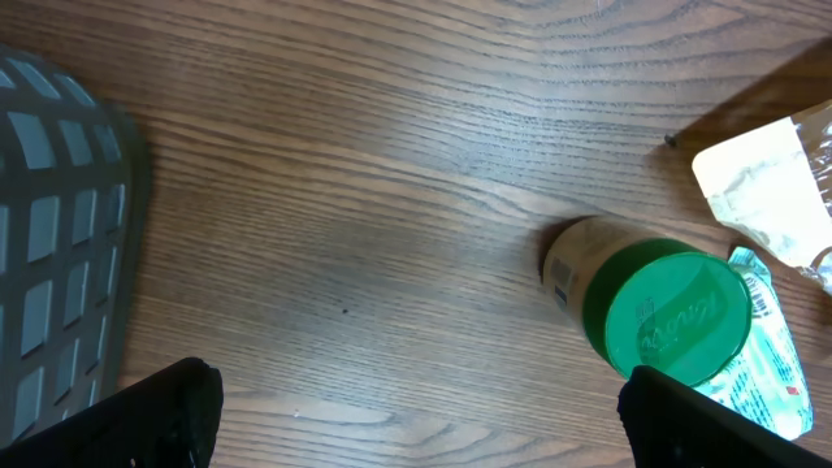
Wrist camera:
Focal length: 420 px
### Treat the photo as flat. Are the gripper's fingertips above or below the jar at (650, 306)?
Below

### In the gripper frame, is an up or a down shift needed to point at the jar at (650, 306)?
Down

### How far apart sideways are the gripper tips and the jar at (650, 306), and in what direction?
Right: 100 mm

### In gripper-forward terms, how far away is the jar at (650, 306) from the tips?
77 mm

